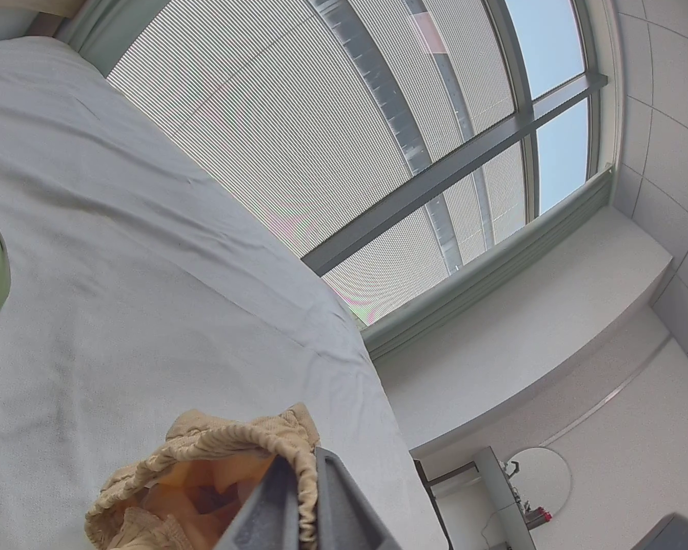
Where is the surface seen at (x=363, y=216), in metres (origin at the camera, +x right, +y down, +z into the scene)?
(0.114, -0.341, 1.558)

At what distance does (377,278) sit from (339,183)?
0.670 meters

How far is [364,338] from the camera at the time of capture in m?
1.947

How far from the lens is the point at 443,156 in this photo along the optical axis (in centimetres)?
150.6

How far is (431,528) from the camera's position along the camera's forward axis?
70.9 cm

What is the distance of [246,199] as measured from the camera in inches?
48.93

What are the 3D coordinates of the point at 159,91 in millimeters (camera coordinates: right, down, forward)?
(-679, -758, 790)

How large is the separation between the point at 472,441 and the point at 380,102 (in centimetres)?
265.7

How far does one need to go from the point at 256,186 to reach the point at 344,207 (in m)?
0.503

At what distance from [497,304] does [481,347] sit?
391mm

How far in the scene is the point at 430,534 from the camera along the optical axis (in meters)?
0.656

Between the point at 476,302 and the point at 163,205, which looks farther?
the point at 476,302

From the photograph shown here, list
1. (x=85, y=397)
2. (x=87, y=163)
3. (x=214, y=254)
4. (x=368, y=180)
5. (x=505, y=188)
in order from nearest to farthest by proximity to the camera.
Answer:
(x=85, y=397) → (x=87, y=163) → (x=214, y=254) → (x=368, y=180) → (x=505, y=188)

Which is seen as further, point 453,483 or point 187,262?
point 453,483

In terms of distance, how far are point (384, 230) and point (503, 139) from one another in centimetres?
90.6

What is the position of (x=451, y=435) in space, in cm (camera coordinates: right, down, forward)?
(86.2, 118.0, 175.9)

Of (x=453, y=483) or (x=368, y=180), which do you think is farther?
(x=453, y=483)

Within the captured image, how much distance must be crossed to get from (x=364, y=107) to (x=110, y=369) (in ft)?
4.491

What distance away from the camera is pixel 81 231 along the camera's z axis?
276 millimetres

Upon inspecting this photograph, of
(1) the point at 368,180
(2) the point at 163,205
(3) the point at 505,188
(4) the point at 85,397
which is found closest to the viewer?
(4) the point at 85,397

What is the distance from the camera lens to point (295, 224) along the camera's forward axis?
4.742 feet

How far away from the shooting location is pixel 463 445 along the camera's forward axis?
2.049m

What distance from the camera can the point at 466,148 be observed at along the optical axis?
4.806 ft
